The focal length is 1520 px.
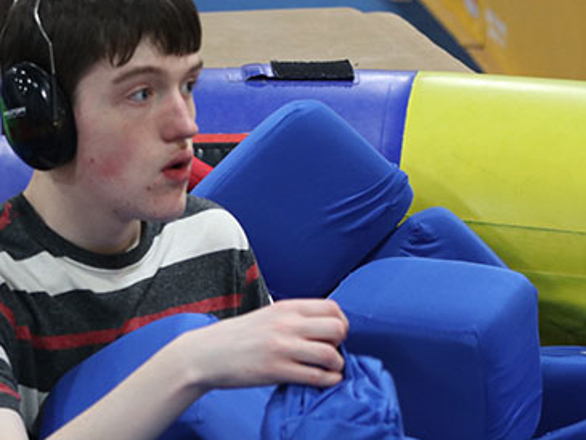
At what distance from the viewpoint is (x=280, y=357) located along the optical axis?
1173mm

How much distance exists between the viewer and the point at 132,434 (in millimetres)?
1188

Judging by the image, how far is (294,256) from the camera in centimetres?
197

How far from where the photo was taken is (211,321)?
56.7 inches

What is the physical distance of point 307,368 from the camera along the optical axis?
1180 millimetres

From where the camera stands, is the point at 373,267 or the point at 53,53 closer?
the point at 53,53

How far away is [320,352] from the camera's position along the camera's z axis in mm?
1180

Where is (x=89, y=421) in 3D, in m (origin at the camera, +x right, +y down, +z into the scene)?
(-0.16, 0.16, 1.20)

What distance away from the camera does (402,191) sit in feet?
6.69

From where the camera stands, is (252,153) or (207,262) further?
(252,153)

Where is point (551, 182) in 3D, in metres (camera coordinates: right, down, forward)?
(0.36, -0.05, 2.11)

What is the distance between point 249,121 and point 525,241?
440 mm

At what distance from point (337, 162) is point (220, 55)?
0.98m

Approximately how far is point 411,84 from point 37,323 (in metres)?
1.01

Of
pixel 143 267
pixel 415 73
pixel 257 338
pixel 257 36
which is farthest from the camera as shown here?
pixel 257 36

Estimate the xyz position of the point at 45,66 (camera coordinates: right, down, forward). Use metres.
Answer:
(-0.22, -0.14, 1.35)

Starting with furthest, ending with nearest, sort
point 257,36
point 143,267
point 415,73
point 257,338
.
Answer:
point 257,36 > point 415,73 > point 143,267 > point 257,338

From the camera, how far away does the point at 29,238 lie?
1.42 metres

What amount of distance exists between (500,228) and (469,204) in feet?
0.18

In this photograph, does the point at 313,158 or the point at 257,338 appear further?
the point at 313,158

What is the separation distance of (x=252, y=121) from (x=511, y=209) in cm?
40

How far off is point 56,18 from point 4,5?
0.32 ft

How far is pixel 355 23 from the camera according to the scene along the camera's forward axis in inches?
124
